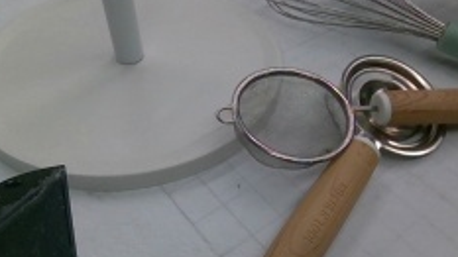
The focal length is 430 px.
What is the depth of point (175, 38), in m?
0.306
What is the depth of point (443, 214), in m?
0.225
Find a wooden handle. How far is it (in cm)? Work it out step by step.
Location: (305, 238)
Opposite edges: (284, 228), (323, 254)
Size in pixels = √((323 - 284)² + (254 - 228)²) = 47 px
Actual size ≈ 2.1 cm
Distance = focal length × actual size / size in pixels = 430 × 2.1 / 47 = 19.2 cm
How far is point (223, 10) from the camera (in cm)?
33.2
